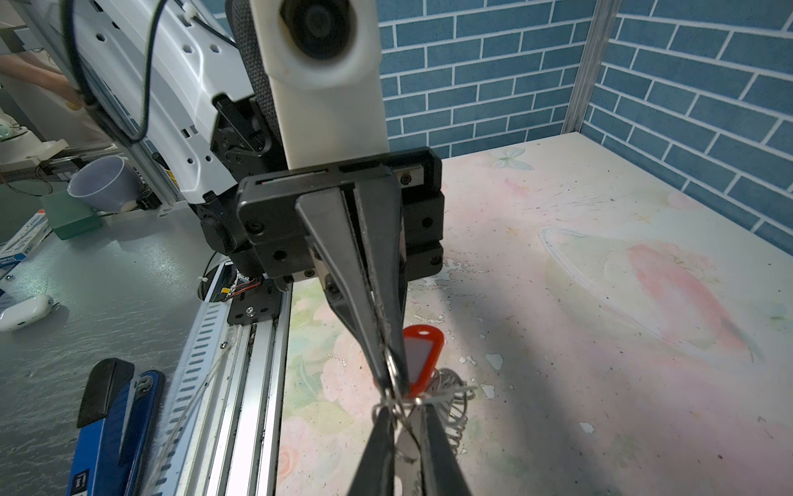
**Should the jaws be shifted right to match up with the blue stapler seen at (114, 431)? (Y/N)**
N

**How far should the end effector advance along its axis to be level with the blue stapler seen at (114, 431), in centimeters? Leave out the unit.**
11.2

